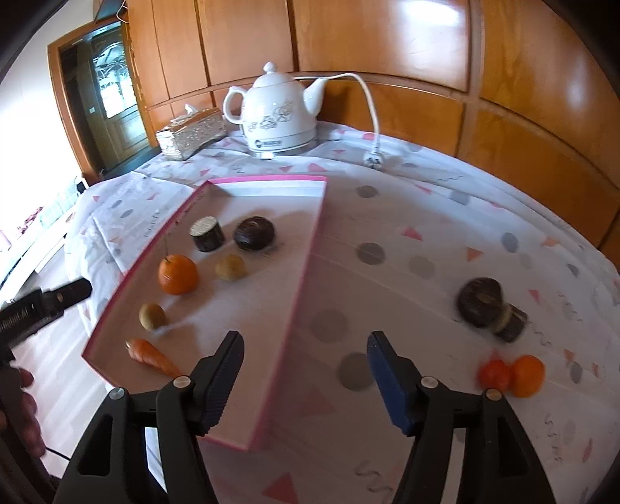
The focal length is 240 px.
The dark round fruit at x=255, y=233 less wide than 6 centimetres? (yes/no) yes
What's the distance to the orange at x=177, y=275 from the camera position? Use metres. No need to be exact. 0.20 metres
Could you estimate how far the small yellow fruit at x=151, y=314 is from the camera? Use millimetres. 181 millimetres
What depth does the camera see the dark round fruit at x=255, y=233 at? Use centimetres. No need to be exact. 23 centimetres
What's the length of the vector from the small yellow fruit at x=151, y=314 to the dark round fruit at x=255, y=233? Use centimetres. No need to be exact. 13 centimetres
